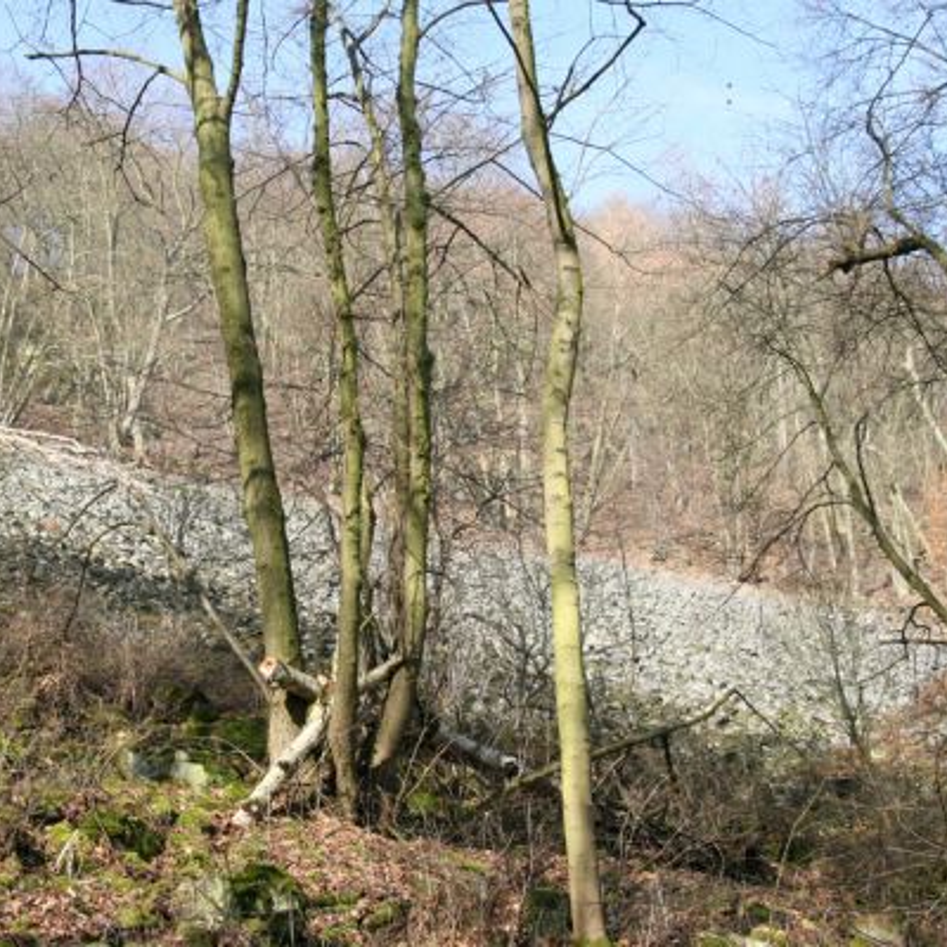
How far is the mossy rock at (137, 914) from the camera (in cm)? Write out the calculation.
Edge pixels: (120, 920), (162, 908)
Physical size ≈ 16.3 cm
Size in pixels = sqrt((162 - 120)^2 + (920 - 908)^2) = 44 px
Focal length ≈ 1260 px
Distance = focal length * physical size / size in pixels = 1260 * 16.3 / 44 = 466.8 cm
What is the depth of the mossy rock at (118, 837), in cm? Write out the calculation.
Edge pixels: (81, 817), (164, 849)
Physical size ≈ 38.3 cm
Size in pixels = sqrt((164 - 81)^2 + (849 - 817)^2) = 89 px
Distance = focal length * physical size / size in pixels = 1260 * 38.3 / 89 = 542.2 cm
